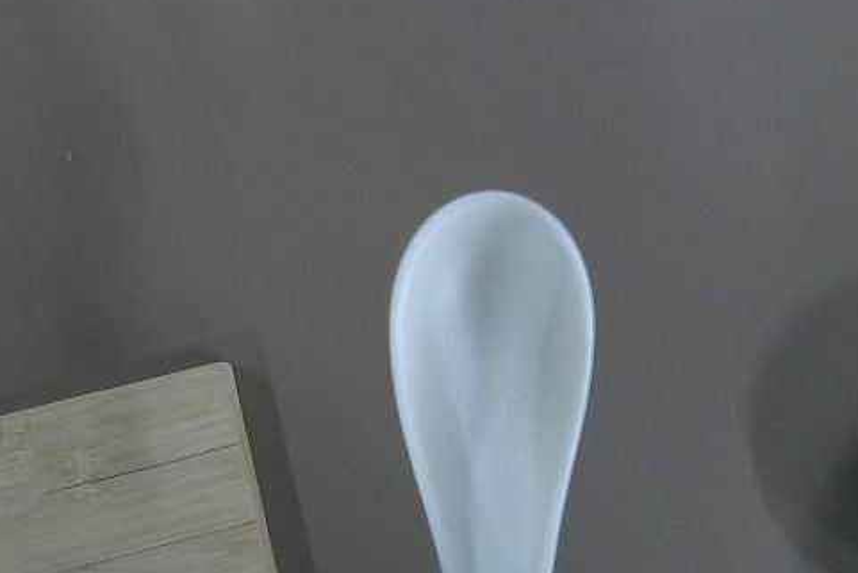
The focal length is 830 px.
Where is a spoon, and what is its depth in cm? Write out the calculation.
Location: (491, 297)
Edges: (405, 440), (577, 440)
Size in pixels = 577 - 405 = 172 px
Physical size ≈ 4.1 cm
Distance from the camera = focal length * physical size / size in pixels = 830 * 4.1 / 172 = 19.8 cm
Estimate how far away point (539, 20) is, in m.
0.367
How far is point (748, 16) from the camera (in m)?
0.372
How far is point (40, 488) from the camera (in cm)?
32.2
